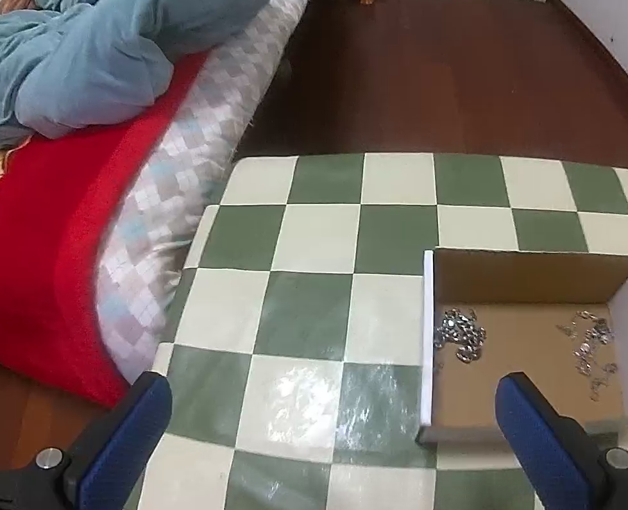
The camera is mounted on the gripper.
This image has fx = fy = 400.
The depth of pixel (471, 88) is 1185 mm.
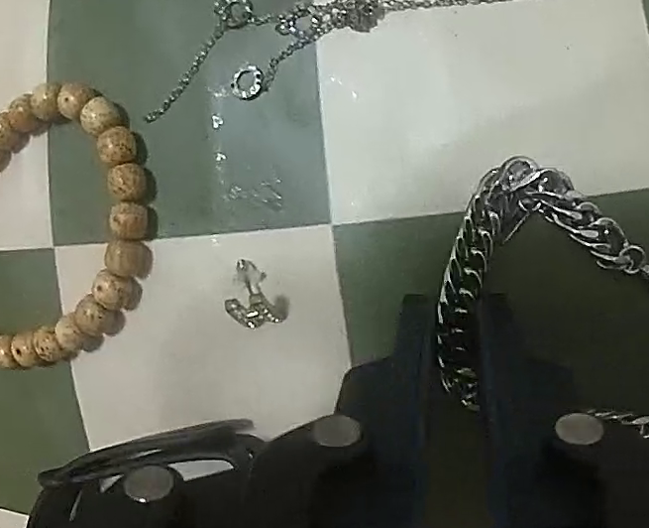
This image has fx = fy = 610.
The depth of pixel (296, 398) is 140 mm.
